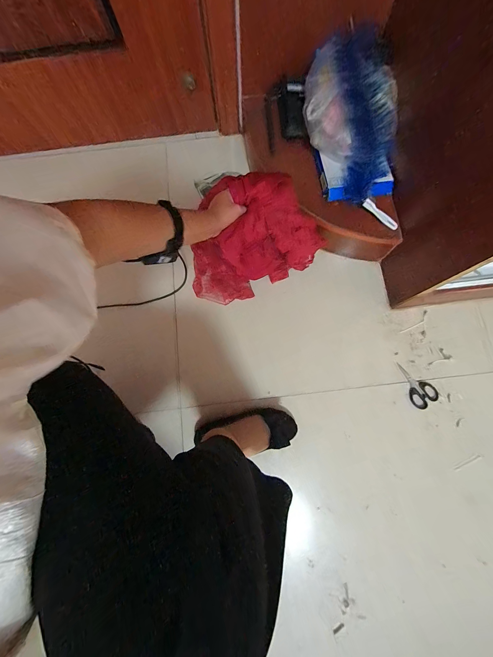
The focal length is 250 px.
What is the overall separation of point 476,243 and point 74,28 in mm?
1003

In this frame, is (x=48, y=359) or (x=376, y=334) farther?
(x=376, y=334)

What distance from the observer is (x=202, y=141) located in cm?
76.8

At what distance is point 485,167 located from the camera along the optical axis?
20.14 inches

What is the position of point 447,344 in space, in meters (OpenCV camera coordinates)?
(0.528, 0.043, 0.657)

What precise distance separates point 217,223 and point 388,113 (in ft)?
1.394

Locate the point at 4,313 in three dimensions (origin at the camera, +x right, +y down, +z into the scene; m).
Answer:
(-0.141, -0.009, 0.146)

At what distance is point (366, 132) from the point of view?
53.3cm

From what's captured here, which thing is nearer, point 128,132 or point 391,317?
point 391,317

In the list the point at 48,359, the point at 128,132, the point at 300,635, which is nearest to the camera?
the point at 48,359

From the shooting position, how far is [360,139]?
544 millimetres

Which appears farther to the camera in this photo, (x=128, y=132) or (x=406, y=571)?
(x=128, y=132)

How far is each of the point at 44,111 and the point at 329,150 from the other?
2.567ft

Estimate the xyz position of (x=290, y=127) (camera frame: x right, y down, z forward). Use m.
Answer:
(0.111, -0.501, 0.626)

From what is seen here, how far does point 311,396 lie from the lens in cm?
63.7

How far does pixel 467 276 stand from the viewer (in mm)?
569

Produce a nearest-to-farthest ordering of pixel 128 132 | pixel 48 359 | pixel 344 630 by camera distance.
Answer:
pixel 48 359 < pixel 344 630 < pixel 128 132

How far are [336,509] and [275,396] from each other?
30.6 centimetres

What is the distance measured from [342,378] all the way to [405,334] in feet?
0.663

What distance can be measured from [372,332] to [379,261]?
20.2 centimetres

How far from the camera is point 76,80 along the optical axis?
64.7 centimetres

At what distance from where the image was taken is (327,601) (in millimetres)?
540

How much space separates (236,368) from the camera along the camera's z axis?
0.657m
